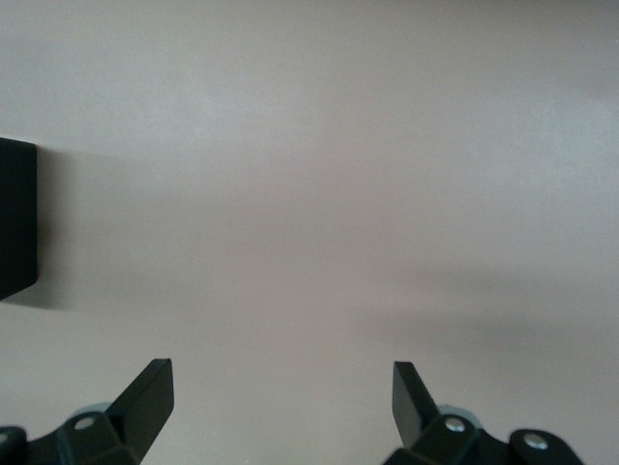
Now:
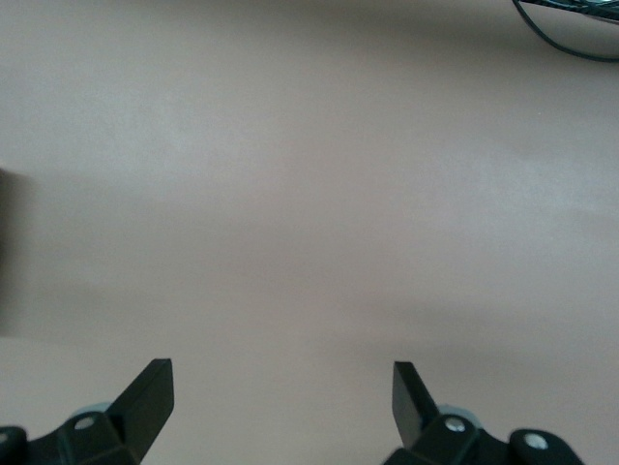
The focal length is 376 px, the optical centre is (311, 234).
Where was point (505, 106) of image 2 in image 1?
[574, 36]
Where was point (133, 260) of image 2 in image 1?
[172, 232]
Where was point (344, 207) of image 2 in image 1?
[387, 166]
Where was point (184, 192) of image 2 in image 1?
[217, 159]
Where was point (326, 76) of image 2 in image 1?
[362, 20]
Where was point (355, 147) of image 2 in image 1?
[397, 99]
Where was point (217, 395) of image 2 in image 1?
[263, 364]
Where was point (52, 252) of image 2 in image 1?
[95, 227]
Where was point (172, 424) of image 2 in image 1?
[221, 393]
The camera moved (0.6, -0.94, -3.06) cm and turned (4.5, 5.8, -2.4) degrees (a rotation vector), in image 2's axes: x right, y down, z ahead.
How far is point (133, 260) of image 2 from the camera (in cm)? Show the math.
Match in image 1: (172, 232)
Lens distortion: small
Without the rotation = (172, 232) rotated by (-4.5, -5.8, 2.4) degrees = (126, 255)
Parallax in x = 126 − 133 = -7 px, too small to triangulate
Depth by eye ≈ 56.8 cm
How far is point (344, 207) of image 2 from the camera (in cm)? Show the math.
Match in image 1: (387, 166)
Lens distortion: small
Without the rotation = (387, 166) rotated by (-4.5, -5.8, 2.4) degrees = (350, 199)
Parallax in y = 199 − 207 = -8 px, too small to triangulate
Depth by eye ≈ 56.9 cm
